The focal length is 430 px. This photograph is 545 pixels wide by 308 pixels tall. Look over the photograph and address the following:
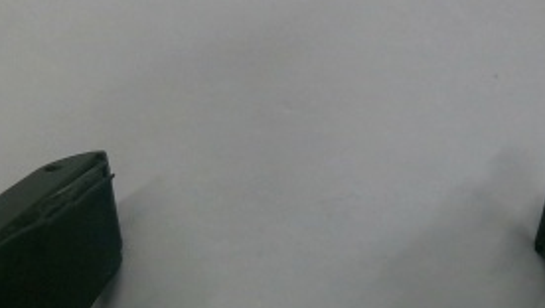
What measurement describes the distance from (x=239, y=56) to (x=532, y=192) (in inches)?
3.95

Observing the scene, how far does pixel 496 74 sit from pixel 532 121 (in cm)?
1.9

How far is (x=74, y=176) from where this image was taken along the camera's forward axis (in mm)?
85

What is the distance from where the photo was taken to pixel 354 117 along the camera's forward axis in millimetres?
134

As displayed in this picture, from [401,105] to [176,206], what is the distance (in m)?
0.076

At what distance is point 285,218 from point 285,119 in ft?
0.101

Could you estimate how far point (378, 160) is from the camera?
0.129 meters

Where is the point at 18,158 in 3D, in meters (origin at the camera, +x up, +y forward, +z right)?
(-0.002, 0.134, -0.077)

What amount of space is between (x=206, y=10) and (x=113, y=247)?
0.085 meters

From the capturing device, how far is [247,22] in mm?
144

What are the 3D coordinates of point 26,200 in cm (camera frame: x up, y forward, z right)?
(-0.8, 7.6, -4.2)

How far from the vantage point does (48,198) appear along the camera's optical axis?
0.253 ft

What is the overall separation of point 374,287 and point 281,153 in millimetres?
48

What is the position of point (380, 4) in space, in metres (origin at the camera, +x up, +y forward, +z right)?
(0.050, 0.145, 0.036)

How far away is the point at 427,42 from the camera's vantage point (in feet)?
0.460

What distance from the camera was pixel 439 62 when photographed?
0.453ft

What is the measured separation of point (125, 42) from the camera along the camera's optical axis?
0.472ft

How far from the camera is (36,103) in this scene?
0.456ft
